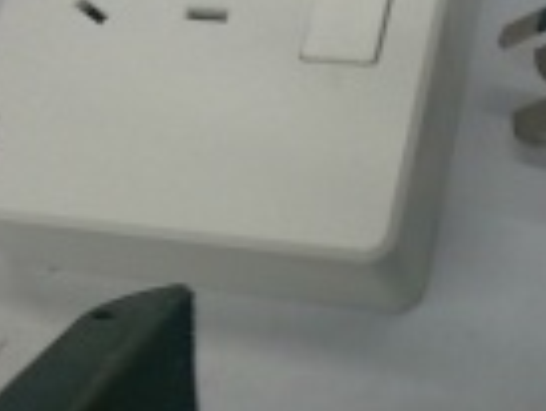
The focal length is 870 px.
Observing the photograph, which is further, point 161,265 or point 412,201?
point 161,265

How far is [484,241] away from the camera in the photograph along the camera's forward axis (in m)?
0.155

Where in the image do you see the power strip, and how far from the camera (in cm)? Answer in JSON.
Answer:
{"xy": [229, 45], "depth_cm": 16.1}

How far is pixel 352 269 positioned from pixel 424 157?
2.4 cm

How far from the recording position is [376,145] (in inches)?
5.62

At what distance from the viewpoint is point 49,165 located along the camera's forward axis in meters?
0.162

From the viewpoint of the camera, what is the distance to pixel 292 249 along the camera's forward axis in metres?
0.141

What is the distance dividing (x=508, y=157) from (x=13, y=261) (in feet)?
0.332

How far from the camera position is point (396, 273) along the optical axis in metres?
0.142

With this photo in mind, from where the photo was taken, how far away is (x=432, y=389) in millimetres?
147

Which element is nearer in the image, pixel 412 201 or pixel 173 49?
pixel 412 201

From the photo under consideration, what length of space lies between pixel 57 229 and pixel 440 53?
0.073m

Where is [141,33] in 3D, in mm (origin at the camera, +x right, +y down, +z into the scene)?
(-23, -31, 168)

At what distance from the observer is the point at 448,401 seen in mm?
145

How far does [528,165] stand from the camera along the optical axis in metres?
0.159

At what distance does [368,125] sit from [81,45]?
0.193ft

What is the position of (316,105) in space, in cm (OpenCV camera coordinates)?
(0.8, -1.7, 15.0)
